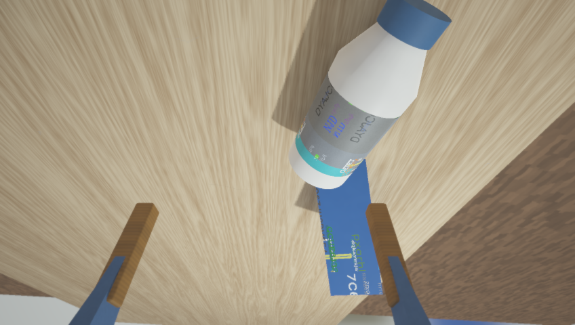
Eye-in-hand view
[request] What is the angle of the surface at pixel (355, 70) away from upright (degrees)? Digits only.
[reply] 34
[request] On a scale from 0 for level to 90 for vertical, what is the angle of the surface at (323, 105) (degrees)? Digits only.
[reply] 65
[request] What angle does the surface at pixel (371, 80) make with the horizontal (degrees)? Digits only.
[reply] 37
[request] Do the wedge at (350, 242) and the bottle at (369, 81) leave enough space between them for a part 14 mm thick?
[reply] Yep.
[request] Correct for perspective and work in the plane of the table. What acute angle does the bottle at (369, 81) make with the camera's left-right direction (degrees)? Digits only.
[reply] 71
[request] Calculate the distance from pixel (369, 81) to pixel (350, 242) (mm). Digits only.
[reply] 162
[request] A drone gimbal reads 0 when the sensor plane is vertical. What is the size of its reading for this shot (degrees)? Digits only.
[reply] 42
